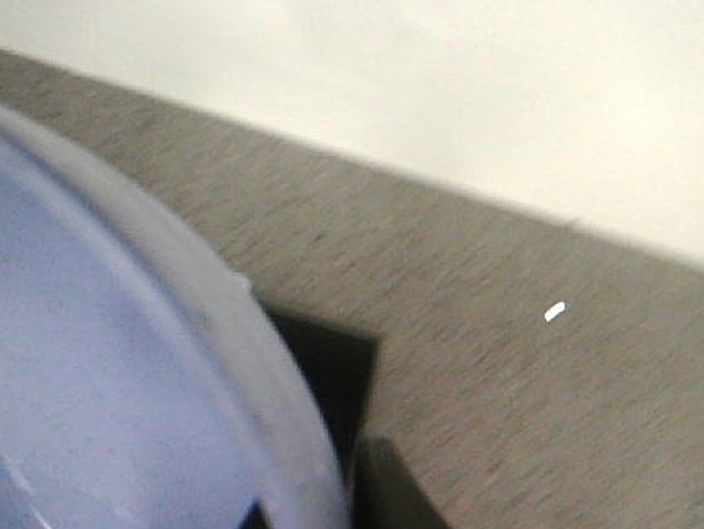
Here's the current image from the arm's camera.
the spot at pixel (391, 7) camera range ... 373 millimetres
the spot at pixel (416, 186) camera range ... 465 millimetres
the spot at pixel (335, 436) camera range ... 383 millimetres
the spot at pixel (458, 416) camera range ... 407 millimetres
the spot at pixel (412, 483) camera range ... 98 millimetres
